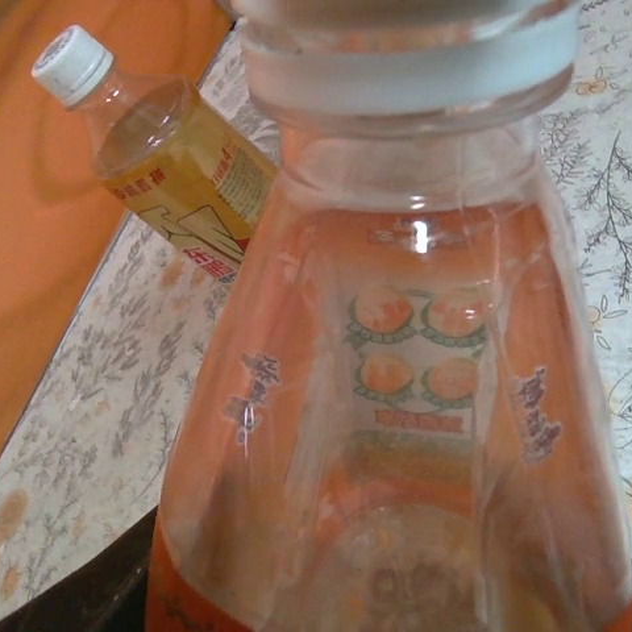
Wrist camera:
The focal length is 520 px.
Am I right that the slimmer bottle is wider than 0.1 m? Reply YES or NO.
NO.
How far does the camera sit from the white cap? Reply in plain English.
Somewhere near 0.209 m.
